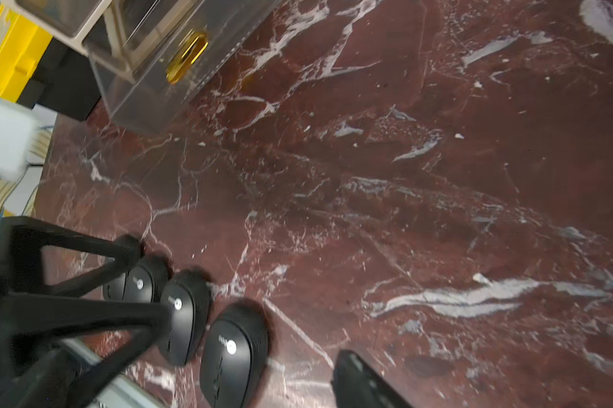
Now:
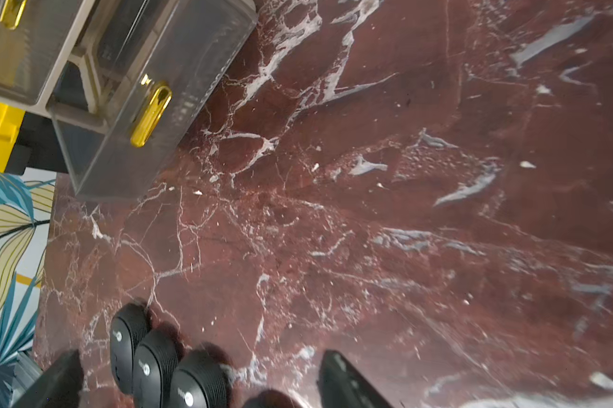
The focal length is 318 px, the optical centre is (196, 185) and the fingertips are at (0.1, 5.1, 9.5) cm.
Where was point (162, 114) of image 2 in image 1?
[196, 59]
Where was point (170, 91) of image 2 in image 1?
[206, 41]
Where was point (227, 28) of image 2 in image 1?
[252, 2]
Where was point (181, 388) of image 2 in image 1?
[172, 296]
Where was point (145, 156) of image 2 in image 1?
[171, 96]
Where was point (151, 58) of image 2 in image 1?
[189, 14]
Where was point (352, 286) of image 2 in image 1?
[323, 220]
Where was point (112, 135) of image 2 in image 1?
[151, 71]
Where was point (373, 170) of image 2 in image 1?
[351, 133]
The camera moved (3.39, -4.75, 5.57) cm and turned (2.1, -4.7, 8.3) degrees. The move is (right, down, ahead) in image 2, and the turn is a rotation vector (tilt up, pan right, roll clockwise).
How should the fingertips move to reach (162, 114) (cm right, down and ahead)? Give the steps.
Same point in image 1: (196, 59)
Lens distortion: small
Without the rotation = (196, 59) rotated by (-2.1, 4.7, -8.3) degrees = (205, 72)
Disparity in x = 205 - 162 = 43 px
Pixels from centre = 205 - 196 = 9 px
Depth = (focal length * move right - pixels from centre * move ahead) / disparity = (318 * 3.39 - 9 * 5.57) / 43 = (1078.02 - 50.13) / 43 = 1027.89 / 43 = 23.9 cm
Right of the camera: about -2.6 cm
Down from the camera: about -5.0 cm
From the fingertips = (right, down, depth) - fingertips = (-2.6, -5.0, 23.9) - (0.1, 5.1, 9.5) = (-2.7, -10.1, 14.4) cm
Is that point where the fingertips would close? no
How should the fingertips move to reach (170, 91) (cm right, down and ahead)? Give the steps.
Same point in image 1: (206, 41)
Lens distortion: small
Without the rotation = (206, 41) rotated by (-2.1, 4.7, -8.3) degrees = (212, 53)
Disparity in x = 212 - 170 = 42 px
Pixels from centre = 212 - 196 = 16 px
Depth = (focal length * move right - pixels from centre * move ahead) / disparity = (318 * 3.39 - 16 * 5.57) / 42 = (1078.02 - 89.12) / 42 = 988.9 / 42 = 23.5 cm
Right of the camera: about -2.0 cm
Down from the camera: about -6.5 cm
From the fingertips = (right, down, depth) - fingertips = (-2.0, -6.5, 23.5) - (0.1, 5.1, 9.5) = (-2.1, -11.6, 14.0) cm
Is that point where the fingertips would close? no
